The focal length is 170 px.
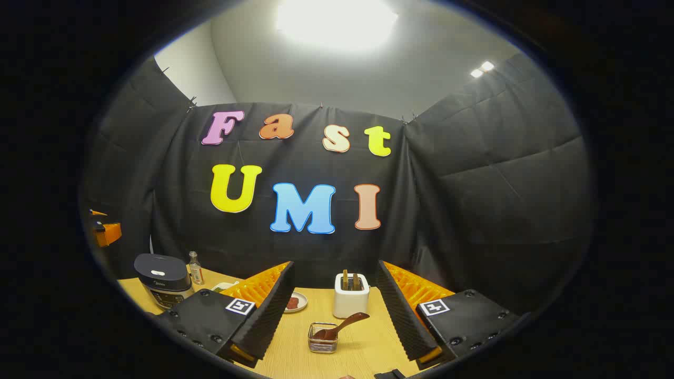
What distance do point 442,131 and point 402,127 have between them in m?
0.463

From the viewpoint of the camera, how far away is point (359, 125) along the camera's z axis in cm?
120.7

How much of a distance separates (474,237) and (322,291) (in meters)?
0.809

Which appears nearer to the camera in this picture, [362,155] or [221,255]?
[221,255]

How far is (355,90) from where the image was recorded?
2317 millimetres

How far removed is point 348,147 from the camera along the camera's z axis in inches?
44.41

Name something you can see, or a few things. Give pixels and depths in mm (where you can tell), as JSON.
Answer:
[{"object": "rice cooker", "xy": [162, 280]}, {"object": "plate", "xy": [301, 305], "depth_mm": 534}, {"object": "chopstick holder", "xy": [351, 296], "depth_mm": 464}, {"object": "wooden spoon", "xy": [341, 325]}, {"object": "glass container", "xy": [323, 338]}, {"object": "bottle", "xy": [196, 268]}]

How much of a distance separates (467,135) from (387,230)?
0.838 metres

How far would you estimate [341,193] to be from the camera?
3.364 feet

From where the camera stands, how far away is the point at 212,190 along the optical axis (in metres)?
0.829

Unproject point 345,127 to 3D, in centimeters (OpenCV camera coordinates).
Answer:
(5.1, -54.6, 117.2)

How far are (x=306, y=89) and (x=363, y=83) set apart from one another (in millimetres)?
1054

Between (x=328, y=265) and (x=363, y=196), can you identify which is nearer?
(x=328, y=265)

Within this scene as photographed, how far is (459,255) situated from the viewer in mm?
636

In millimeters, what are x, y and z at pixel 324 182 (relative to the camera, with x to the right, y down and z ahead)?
(-89, -71, 1022)

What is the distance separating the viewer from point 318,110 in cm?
117.7

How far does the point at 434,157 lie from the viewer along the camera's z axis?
0.964m

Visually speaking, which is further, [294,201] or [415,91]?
[415,91]
